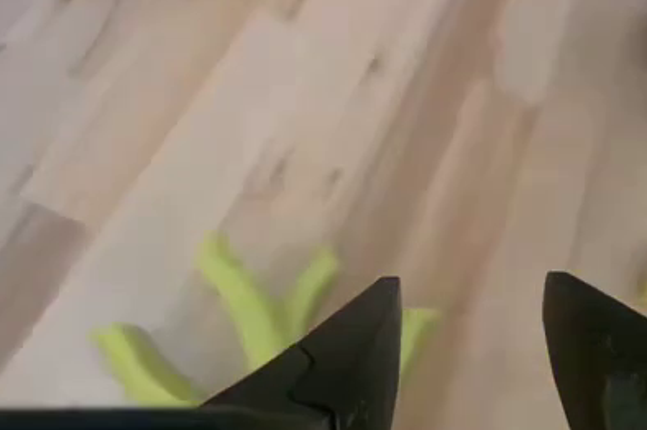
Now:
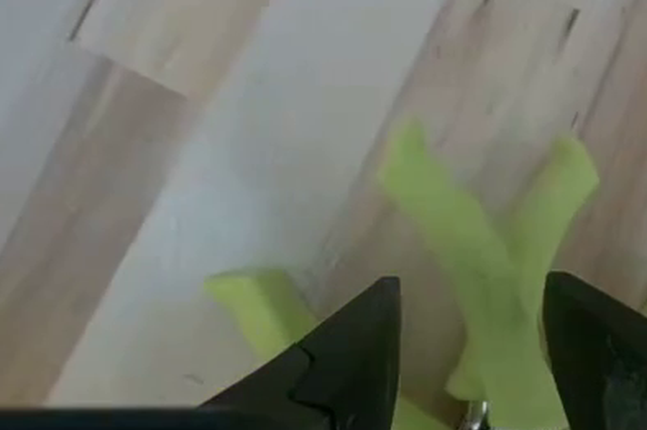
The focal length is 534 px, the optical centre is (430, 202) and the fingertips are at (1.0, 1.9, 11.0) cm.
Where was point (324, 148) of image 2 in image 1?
[172, 255]
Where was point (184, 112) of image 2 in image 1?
[84, 234]
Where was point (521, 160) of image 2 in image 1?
[297, 259]
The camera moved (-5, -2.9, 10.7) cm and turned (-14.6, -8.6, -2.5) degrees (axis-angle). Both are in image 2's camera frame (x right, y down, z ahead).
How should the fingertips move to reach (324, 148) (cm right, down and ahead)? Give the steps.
In image 1: (172, 255)
Lens distortion: small
With the camera's turn undone = (172, 255) rotated by (14.6, 8.6, 2.5) degrees = (264, 110)
Shift in x = 264 - 324 = -60 px
Pixels from centre = 264 - 430 = -166 px
Depth = (focal length * move right - pixels from centre * move ahead) / shift = (534 * (-5) - (-166) * 10.7) / (-60) = (-2670 - (-1776.2)) / (-60) = -893.8 / (-60) = 14.9 cm
Right of the camera = (x - centre x) * depth / focal length = (324 - 430) * 14.9 / 534 = -3.0 cm
Down from the camera = (y - centre y) * depth / focal length = (148 - 202) * 14.9 / 534 = -1.5 cm
From the fingertips = (right, down, depth) - fingertips = (-3.0, -1.5, 14.9) - (1.0, 1.9, 11.0) = (-4.0, -3.4, 3.9) cm
Would the fingertips close on that exact spot? no
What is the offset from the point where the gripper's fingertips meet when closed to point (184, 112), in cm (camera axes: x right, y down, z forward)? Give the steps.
In image 1: (84, 234)
Lens distortion: small, but there's too little parallax to triangulate reliably
Depth ~ 14.2 cm
Right of the camera = (x - centre x) * depth / focal length = (184 - 430) * 14.2 / 534 = -6.5 cm
Down from the camera = (y - centre y) * depth / focal length = (112 - 202) * 14.2 / 534 = -2.4 cm
From the fingertips = (right, down, depth) - fingertips = (-6.5, -2.4, 14.2) - (1.0, 1.9, 11.0) = (-7.5, -4.3, 3.2) cm
Would the fingertips close on that exact spot? no
